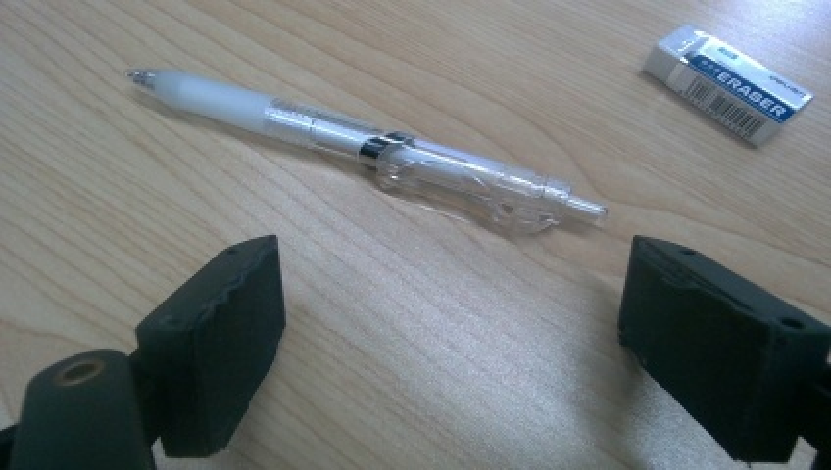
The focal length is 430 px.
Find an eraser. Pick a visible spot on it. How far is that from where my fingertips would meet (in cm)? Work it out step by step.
Where the fingertips would meet: pixel (448, 259), depth ≈ 11.2 cm
Eraser: pixel (728, 85), depth ≈ 12.5 cm
Forward = object depth - fingertip depth = 12.5 - 11.2 = 1.3 cm
Right of the fingertips ≈ 8.4 cm
Down from the fingertips ≈ -5.1 cm
Straight-line distance = √(forward² + right² + down²) = √(1.3² + 8.4² + (-5.1)²) = 9.9 cm
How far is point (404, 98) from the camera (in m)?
0.14
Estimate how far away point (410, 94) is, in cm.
13.8
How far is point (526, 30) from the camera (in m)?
0.15
